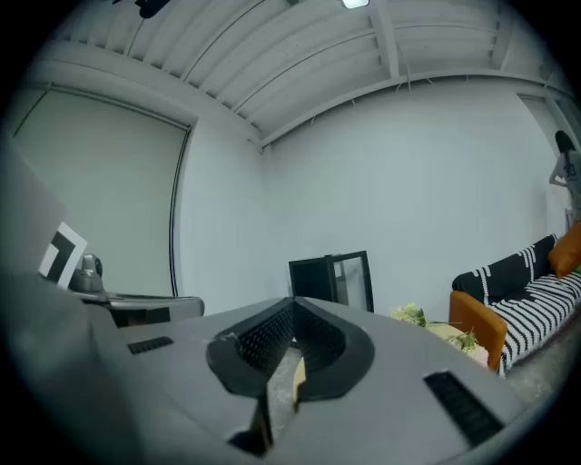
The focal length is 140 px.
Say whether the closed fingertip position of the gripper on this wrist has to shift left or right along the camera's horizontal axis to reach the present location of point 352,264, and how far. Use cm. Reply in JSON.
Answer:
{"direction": "right", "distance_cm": 49.7}

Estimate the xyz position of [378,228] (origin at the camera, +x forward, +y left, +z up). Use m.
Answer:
(1.082, -0.718, 0.009)

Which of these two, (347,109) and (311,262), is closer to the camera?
(311,262)

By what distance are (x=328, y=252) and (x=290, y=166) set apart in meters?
1.125

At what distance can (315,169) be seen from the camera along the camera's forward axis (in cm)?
144.6

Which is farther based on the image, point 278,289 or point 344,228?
point 278,289

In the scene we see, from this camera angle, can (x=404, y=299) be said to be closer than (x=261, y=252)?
Yes

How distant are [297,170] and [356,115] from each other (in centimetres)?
94.9

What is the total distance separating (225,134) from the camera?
1.294 m

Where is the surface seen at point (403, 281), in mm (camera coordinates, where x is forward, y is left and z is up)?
(926, -901, -436)

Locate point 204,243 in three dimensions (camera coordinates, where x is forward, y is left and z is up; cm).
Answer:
(93.6, 68.3, -10.9)

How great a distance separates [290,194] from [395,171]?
1122 mm

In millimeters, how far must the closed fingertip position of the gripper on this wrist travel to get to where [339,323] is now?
54

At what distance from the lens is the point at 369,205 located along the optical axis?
1.129m

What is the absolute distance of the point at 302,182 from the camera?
151.8cm

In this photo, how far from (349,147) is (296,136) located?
771 millimetres

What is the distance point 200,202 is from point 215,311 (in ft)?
2.780

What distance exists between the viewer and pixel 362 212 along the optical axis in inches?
45.71

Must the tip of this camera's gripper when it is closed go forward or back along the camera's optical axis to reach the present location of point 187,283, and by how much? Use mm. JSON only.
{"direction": "forward", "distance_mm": 649}

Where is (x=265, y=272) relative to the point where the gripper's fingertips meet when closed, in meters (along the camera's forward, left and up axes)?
(1.308, 0.303, -0.401)

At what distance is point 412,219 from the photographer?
931mm

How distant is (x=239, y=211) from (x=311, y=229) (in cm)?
75.6

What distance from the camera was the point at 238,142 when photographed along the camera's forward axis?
146.3 centimetres

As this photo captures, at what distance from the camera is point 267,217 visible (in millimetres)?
1640

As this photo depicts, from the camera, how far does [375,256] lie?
107.4 centimetres
